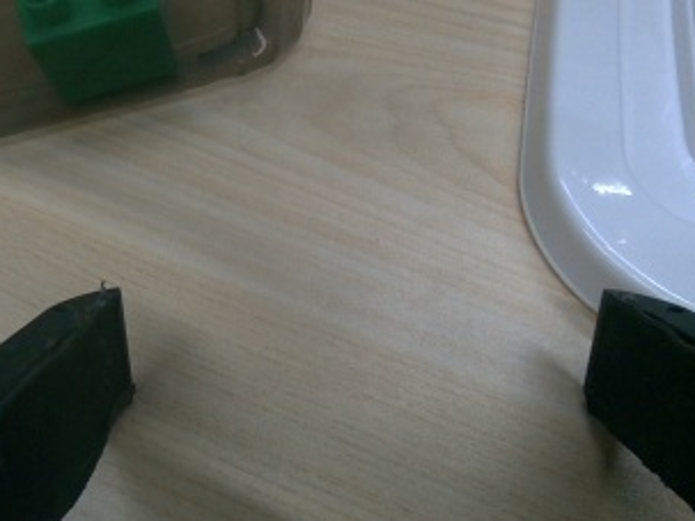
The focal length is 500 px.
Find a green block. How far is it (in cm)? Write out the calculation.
Location: (99, 44)
Edges: (33, 51), (170, 51)
Apparent size = 170 - 33 = 137 px
True size ≈ 3.0 cm
Depth = focal length · true size / apparent size = 500 · 3.0 / 137 = 10.9 cm
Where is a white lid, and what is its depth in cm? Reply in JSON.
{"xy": [659, 164], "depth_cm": 11.2}
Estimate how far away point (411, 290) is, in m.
0.108
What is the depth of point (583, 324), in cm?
10.4
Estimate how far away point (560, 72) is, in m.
0.120
